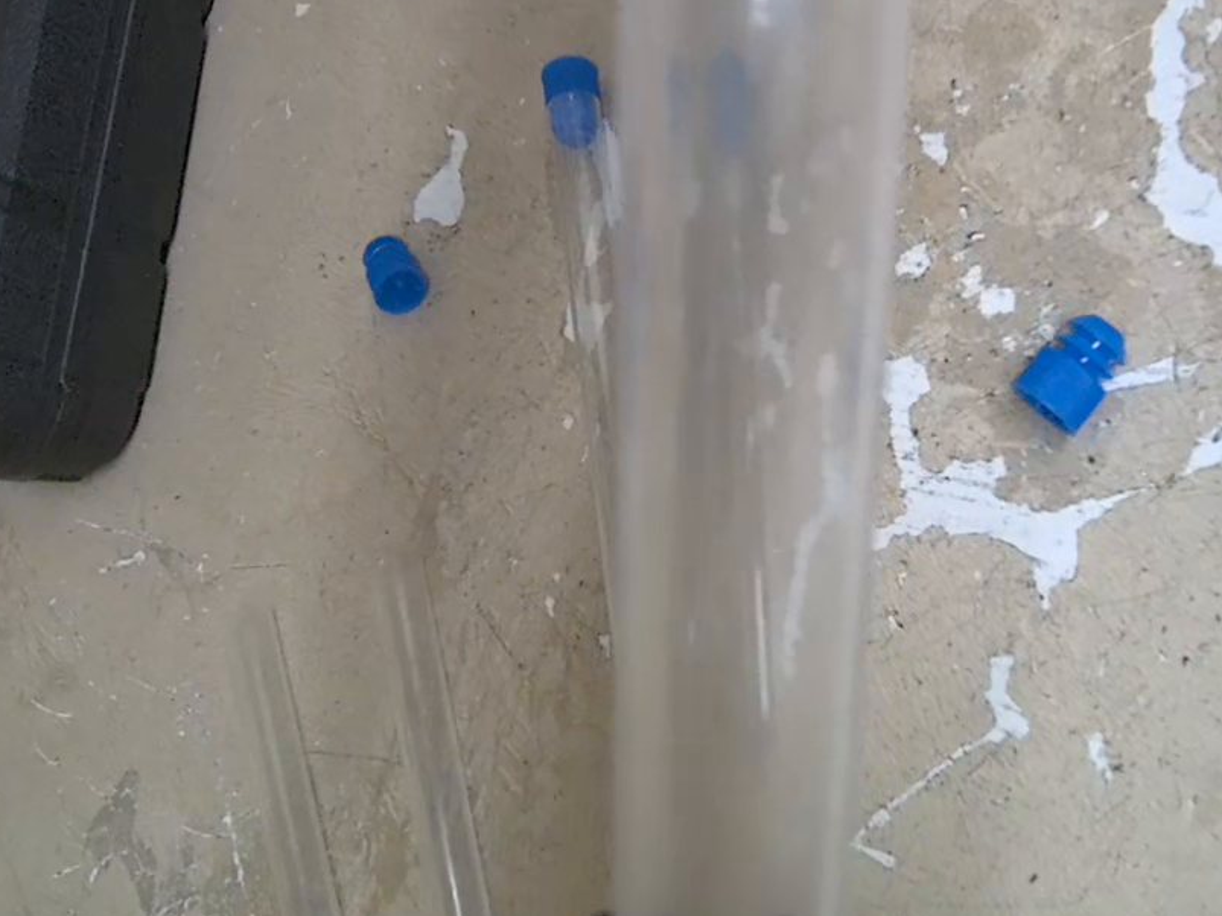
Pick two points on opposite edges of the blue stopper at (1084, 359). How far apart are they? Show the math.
Real span ≈ 2.2 cm
Endpoints: (1039, 414), (1113, 325)
Span in pixels = √((1113 - 1039)² + (414 - 325)²) = 116 px
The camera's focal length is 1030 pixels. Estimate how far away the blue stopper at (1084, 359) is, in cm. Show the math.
Depth = focal length · real span / span in pixels = 1030 · 2.2 / 116 = 19.5 cm
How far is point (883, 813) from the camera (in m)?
0.219
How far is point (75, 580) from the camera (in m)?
0.372
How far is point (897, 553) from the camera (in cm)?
22.8
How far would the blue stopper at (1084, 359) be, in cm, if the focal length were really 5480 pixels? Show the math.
Depth = focal length · real span / span in pixels = 5480 · 2.2 / 116 = 103.9 cm
